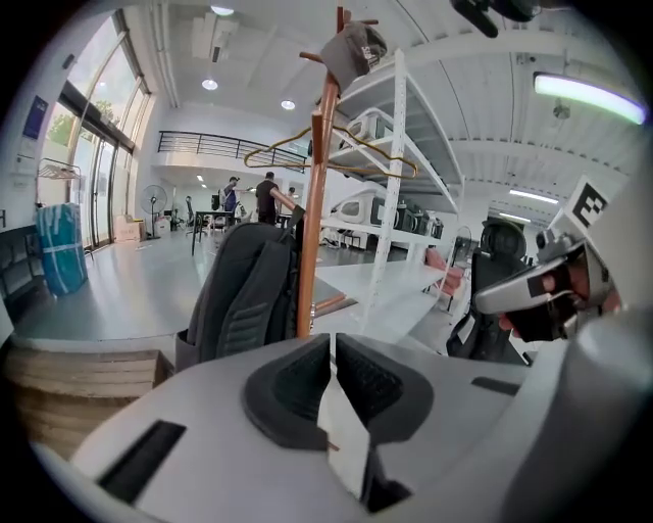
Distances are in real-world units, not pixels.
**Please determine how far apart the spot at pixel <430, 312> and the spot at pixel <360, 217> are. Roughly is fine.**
2.0 m

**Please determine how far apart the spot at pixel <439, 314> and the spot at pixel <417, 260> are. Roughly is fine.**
0.9 m

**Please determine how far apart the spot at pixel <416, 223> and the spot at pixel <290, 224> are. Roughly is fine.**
1.2 m

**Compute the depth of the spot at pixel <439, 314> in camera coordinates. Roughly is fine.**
1.9 m

